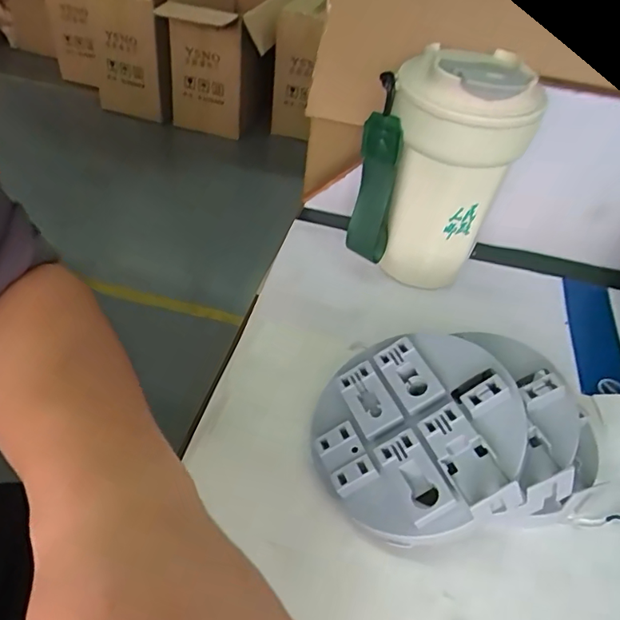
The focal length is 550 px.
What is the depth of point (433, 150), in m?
0.33
